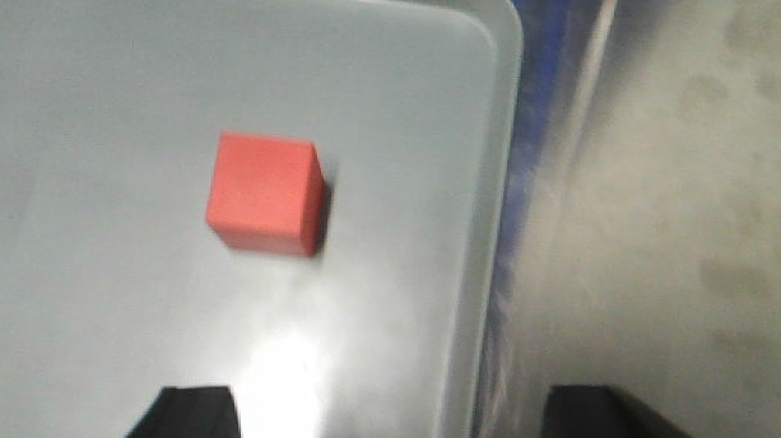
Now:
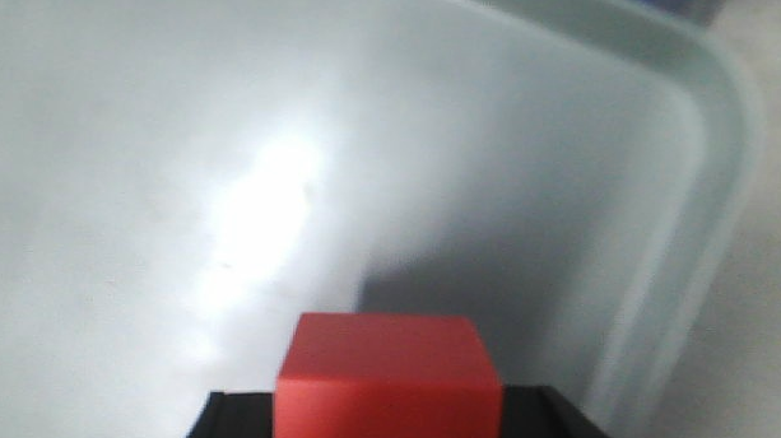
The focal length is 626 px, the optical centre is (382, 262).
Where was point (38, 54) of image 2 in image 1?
[44, 59]
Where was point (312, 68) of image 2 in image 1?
[223, 34]
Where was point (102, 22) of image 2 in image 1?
[84, 33]
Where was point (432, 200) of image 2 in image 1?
[317, 98]
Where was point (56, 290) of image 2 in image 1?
[58, 204]
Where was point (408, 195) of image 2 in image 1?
[300, 98]
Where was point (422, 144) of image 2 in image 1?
[304, 65]
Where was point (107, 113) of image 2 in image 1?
[90, 85]
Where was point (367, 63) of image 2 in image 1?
[259, 24]
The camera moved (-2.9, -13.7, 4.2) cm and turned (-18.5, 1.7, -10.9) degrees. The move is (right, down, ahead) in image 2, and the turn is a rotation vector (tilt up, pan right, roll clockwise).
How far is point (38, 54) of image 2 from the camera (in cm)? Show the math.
Match in image 1: (44, 59)
Lens distortion: small
Corrected for the turn = (44, 59) rotated by (18.5, -1.7, 10.9) degrees = (23, -289)
Parallax in y = -289 − 54 = -343 px
Pixels from centre = -289 − 262 = -551 px
Depth = (focal length × move down − pixels from centre × move ahead) / parallax = (626 × (-13.7) − (-551) × 4.2) / (-343) = (-8576.2 − (-2314.2)) / (-343) = -6262 / (-343) = 18.3 cm
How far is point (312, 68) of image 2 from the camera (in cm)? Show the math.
Match in image 1: (223, 34)
Lens distortion: small
Corrected for the turn = (223, 34) rotated by (18.5, -1.7, 10.9) degrees = (246, -275)
Parallax in y = -275 − 68 = -343 px
Pixels from centre = -275 − 262 = -537 px
Depth = (focal length × move down − pixels from centre × move ahead) / parallax = (626 × (-13.7) − (-537) × 4.2) / (-343) = (-8576.2 − (-2255.4)) / (-343) = -6320.8 / (-343) = 18.4 cm
